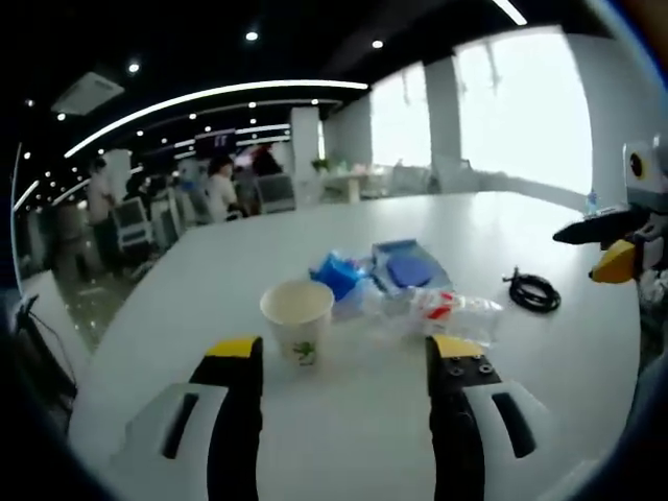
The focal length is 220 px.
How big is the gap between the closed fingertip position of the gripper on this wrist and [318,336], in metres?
0.073

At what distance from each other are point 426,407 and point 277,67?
4334mm

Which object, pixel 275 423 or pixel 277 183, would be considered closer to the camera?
pixel 275 423

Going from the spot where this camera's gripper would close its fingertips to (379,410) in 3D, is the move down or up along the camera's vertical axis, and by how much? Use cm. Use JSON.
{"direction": "down", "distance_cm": 9.9}

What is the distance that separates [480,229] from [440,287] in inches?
16.41

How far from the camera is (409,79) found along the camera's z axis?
2810 millimetres

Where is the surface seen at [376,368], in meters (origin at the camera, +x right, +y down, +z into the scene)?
(0.035, 0.131, 0.205)

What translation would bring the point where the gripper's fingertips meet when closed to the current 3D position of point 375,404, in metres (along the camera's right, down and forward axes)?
(0.032, 0.096, 0.039)

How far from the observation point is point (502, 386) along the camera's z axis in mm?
48

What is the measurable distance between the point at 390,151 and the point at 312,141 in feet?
8.054

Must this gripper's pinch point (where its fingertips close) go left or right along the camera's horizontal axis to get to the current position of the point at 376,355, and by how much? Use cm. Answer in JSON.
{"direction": "right", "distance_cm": 3.9}

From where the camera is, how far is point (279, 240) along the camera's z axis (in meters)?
0.607

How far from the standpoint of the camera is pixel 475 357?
0.235 ft

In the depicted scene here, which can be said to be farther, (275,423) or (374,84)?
(374,84)

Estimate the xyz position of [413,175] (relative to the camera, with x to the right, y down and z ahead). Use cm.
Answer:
(87.4, -85.0, 256.7)

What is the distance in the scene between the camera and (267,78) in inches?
119.59

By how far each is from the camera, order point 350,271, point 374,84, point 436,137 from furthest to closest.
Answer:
point 374,84 → point 436,137 → point 350,271

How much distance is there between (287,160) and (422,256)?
6024 millimetres

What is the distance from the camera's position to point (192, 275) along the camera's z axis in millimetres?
419

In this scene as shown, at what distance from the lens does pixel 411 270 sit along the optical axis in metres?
0.379

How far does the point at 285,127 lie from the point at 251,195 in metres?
4.104

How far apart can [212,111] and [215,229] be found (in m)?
4.714

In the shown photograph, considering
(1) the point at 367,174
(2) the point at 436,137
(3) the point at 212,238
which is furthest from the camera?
(1) the point at 367,174

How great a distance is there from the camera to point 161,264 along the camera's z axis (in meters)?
0.477

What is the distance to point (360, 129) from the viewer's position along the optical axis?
15.073 ft

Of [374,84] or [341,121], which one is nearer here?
[374,84]

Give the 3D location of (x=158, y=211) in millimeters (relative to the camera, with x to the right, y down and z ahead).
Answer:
(-2786, -496, 2440)
